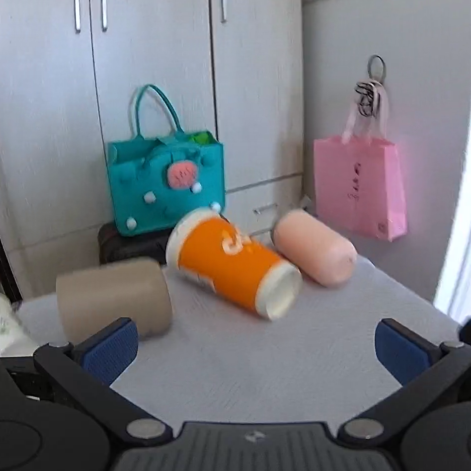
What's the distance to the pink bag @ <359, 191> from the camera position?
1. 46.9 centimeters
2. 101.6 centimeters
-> 2
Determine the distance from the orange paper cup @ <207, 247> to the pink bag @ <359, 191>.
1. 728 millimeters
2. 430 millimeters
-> 1
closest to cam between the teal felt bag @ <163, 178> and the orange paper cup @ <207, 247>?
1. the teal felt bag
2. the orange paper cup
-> 2
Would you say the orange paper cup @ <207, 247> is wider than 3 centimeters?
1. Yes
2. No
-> 1
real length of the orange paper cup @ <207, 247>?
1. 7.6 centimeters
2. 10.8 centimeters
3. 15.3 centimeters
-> 3
